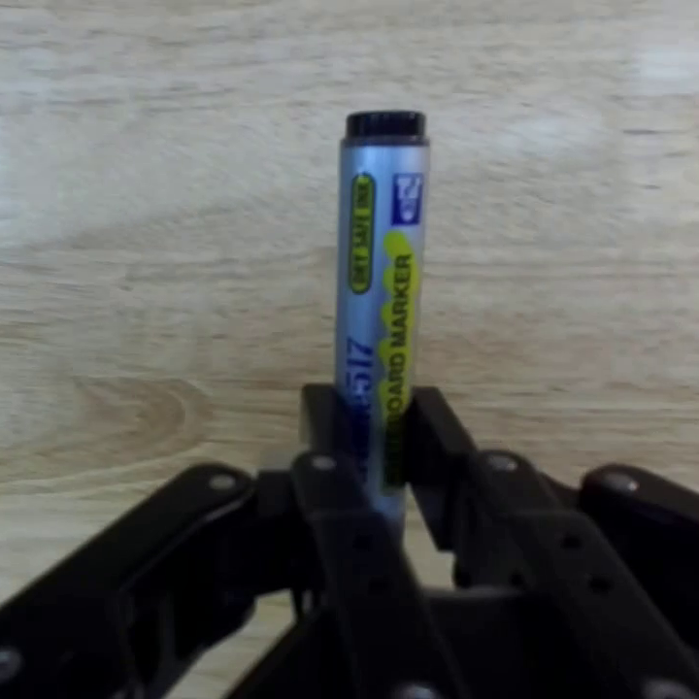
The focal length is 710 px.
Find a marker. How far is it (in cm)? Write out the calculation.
Pixel: (383, 158)
Edges: (336, 318), (415, 320)
Apparent span = sqrt((415 - 336)**2 + (320 - 318)**2) = 79 px
Actual span ~ 1.7 cm
Depth = focal length * actual span / apparent span = 710 * 1.7 / 79 = 15.3 cm
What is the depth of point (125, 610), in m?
0.09
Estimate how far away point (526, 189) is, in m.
0.26
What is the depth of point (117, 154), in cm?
27.2
